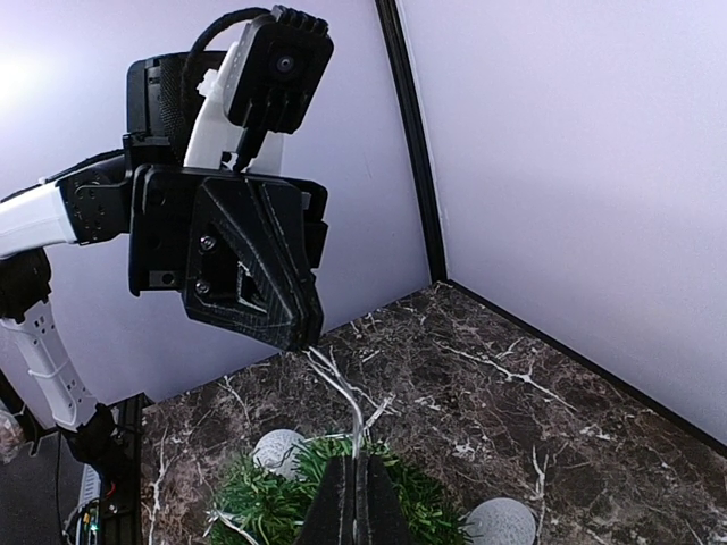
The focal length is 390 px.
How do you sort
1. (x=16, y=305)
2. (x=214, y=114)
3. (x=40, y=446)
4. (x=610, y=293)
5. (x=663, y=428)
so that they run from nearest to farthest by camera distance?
1. (x=214, y=114)
2. (x=16, y=305)
3. (x=663, y=428)
4. (x=610, y=293)
5. (x=40, y=446)

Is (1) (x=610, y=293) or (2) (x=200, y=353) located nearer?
(1) (x=610, y=293)

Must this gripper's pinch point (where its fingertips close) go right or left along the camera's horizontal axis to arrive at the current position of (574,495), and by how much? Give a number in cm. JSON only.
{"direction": "right", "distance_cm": 25.8}

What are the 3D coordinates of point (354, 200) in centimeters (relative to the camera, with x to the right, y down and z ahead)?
(0.4, -14.9, 78.4)

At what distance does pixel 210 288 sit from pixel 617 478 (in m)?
0.486

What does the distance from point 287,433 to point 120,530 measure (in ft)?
1.298

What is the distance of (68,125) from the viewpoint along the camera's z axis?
50.8 cm

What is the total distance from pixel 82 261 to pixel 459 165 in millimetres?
734

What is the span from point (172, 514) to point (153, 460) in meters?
0.131

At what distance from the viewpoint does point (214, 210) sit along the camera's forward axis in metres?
0.147

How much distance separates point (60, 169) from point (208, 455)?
1.780 feet

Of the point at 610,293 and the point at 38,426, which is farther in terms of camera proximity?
the point at 38,426

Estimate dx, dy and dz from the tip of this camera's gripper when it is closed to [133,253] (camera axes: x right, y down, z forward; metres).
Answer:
(-0.104, -0.061, 0.070)

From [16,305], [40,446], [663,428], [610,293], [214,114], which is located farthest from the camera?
[40,446]

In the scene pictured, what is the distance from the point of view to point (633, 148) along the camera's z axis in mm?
369

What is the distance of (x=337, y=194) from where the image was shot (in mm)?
763

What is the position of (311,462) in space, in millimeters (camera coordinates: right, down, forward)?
(-24, 111, 210)

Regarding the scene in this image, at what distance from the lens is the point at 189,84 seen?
19.5 cm

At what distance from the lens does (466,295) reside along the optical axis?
2.601 ft

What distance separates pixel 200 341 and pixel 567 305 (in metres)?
0.689

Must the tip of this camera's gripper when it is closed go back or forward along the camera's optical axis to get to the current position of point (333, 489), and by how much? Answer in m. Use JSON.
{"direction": "back", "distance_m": 0.020}

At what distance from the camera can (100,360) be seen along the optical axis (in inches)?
26.00

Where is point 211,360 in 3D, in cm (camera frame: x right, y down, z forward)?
(-29.5, 18.2, 76.6)

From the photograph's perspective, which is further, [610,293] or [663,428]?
[610,293]

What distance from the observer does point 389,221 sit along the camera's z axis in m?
0.834

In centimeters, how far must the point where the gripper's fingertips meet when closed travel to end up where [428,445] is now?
44.4

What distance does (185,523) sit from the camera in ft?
1.396
